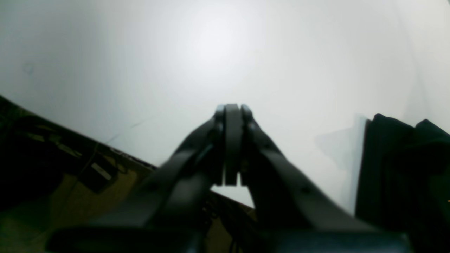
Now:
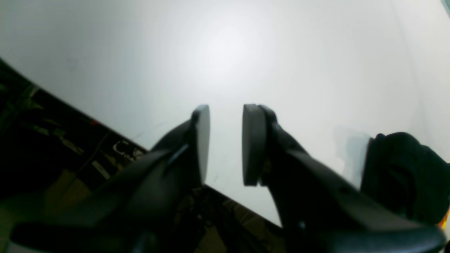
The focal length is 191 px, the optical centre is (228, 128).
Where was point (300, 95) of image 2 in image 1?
[289, 78]
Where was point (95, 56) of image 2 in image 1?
[56, 55]
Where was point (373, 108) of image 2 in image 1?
[369, 87]
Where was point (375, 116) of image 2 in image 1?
[372, 95]
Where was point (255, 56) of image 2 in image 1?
[236, 40]
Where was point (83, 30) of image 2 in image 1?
[40, 28]
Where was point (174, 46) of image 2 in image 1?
[144, 36]
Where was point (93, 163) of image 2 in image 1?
[93, 165]
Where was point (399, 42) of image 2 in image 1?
[394, 12]
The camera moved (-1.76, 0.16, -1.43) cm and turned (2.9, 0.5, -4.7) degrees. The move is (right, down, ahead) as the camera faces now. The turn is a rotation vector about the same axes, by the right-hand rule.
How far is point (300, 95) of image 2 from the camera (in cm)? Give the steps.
Match in image 1: (289, 78)
Lens distortion: small
Without the rotation = (289, 78) rotated by (-2.9, -0.5, 4.7) degrees = (290, 93)
Disparity in x = 290 - 300 = -10 px
Pixels from centre = 290 - 228 = 62 px
Depth = (focal length * move right - pixels from centre * move ahead) / disparity = (191 * (-1.76) - 62 * (-1.43)) / (-10) = (-336.16 - (-88.66)) / (-10) = -247.5 / (-10) = 24.8 cm
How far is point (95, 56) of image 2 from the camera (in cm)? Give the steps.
Match in image 1: (56, 55)
Lens distortion: small
Without the rotation = (56, 55) rotated by (-2.9, -0.5, 4.7) degrees = (62, 52)
Disparity in x = 62 - 95 = -33 px
Pixels from centre = 62 - 228 = -166 px
Depth = (focal length * move right - pixels from centre * move ahead) / disparity = (191 * (-1.76) - (-166) * (-1.43)) / (-33) = (-336.16 - 237.38) / (-33) = -573.54 / (-33) = 17.4 cm
